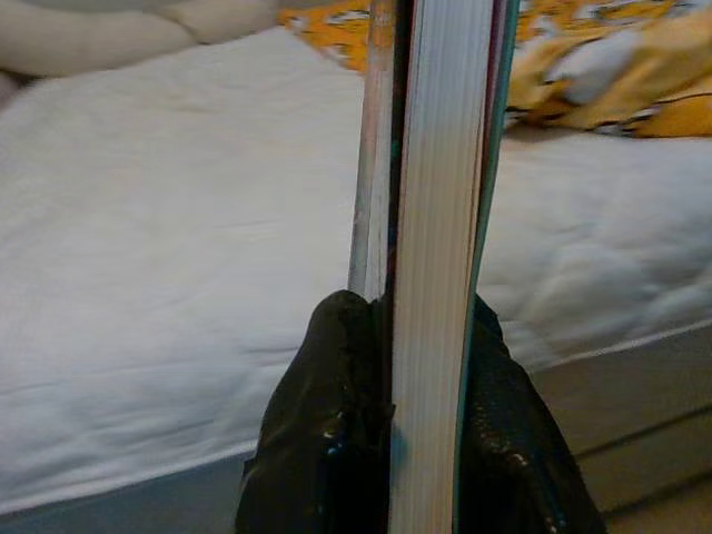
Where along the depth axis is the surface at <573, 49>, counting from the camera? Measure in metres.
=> About 0.502m.
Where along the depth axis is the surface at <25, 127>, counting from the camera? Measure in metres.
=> About 0.902m.
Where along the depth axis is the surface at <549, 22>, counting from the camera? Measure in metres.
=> About 0.797m.
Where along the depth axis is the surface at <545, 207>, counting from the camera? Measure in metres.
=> About 0.446m.
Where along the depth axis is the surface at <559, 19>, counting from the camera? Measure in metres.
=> About 0.822m.
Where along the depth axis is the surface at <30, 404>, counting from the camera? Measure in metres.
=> About 0.364m.
